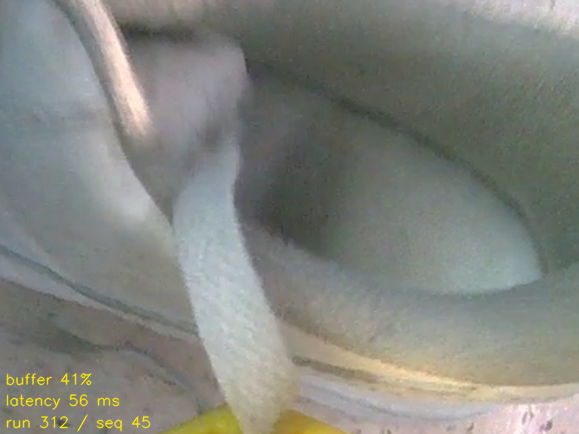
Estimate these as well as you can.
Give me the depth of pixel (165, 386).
about 17.4 centimetres
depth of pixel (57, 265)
about 10.1 centimetres
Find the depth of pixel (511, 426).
about 18.2 centimetres
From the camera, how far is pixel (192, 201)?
about 8.4 centimetres
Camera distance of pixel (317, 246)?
about 15.7 centimetres
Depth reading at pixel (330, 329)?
about 8.8 centimetres
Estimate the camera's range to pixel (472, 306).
about 8.9 centimetres
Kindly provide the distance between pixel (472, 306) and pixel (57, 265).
about 6.4 centimetres
